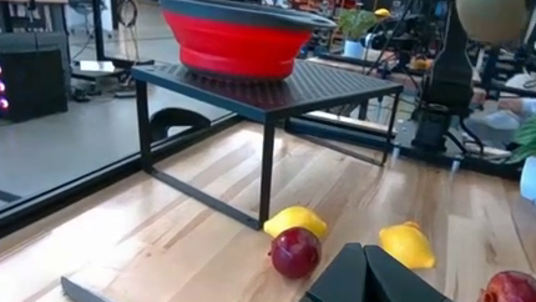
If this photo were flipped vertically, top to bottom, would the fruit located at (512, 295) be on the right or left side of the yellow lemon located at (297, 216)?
Right.
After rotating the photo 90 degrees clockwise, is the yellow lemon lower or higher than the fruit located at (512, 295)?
Higher.
